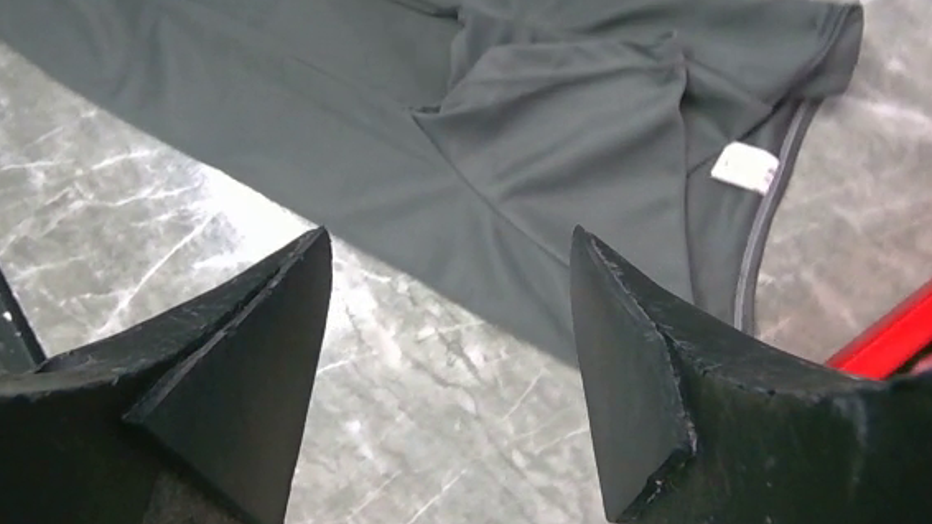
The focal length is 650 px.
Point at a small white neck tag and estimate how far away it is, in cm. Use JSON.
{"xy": [748, 168], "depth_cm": 35.2}
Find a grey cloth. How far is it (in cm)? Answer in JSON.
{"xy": [448, 74], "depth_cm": 38.9}
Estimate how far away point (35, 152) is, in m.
0.415
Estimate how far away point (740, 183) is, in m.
0.352
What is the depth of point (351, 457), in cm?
35.0
